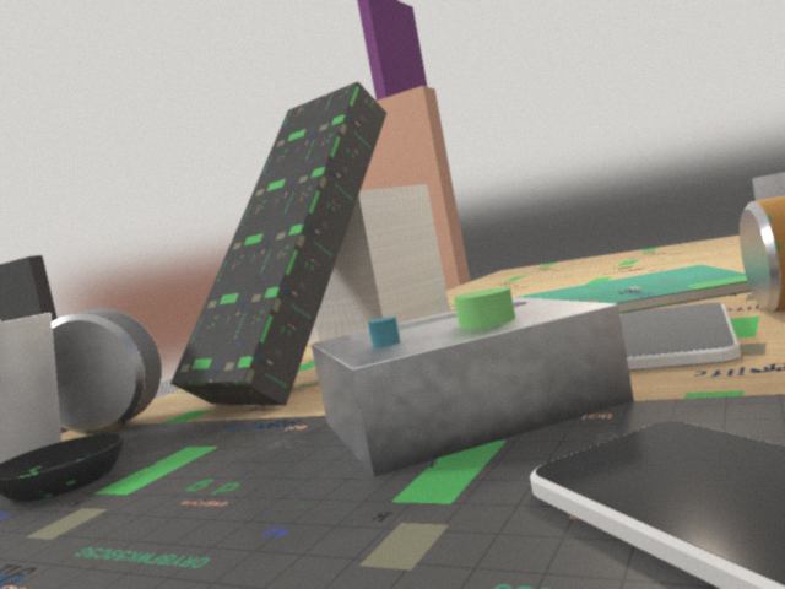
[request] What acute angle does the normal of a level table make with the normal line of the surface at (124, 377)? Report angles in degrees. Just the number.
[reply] 90
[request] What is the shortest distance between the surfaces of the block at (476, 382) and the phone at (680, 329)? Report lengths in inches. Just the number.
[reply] 1
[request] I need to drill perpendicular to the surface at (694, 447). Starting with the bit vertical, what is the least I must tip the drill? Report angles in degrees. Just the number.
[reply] 0
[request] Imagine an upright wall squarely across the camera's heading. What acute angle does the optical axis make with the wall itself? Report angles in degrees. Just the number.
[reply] 85
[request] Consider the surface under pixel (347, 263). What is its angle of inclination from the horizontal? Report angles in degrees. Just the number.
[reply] 90
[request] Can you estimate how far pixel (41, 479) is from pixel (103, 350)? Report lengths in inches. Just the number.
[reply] 6
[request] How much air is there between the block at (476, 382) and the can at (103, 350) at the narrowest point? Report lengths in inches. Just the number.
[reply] 6
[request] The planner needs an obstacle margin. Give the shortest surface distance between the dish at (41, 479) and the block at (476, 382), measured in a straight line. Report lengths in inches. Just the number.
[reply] 4
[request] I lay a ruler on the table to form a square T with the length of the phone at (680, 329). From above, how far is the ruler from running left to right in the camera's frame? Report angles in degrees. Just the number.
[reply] 24
